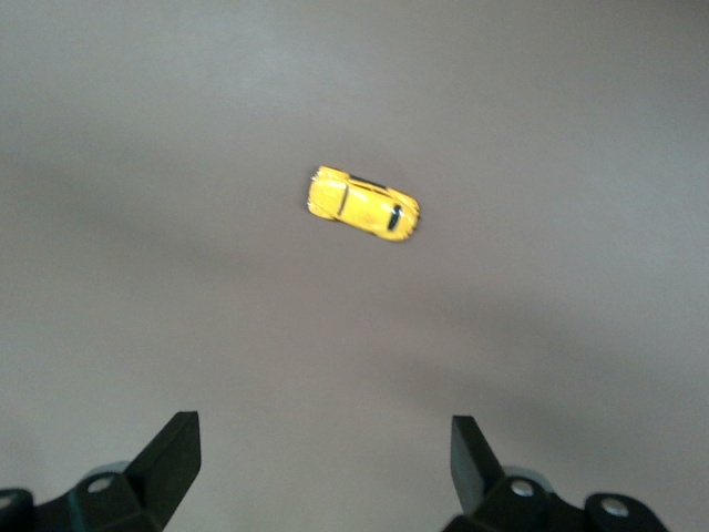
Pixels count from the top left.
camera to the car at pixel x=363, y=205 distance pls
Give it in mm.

394 mm

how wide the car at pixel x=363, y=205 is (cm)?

4 cm

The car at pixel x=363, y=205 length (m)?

0.11 m

